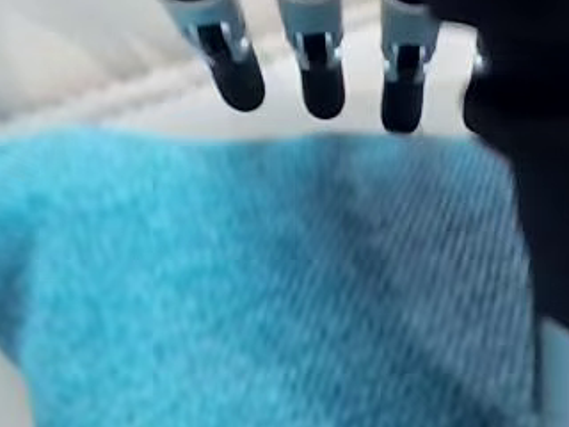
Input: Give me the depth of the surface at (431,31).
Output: 13.2 centimeters.
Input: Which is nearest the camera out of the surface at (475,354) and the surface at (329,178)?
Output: The surface at (475,354).
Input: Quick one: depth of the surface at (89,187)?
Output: 16.2 centimeters.
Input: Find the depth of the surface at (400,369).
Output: 13.3 centimeters.
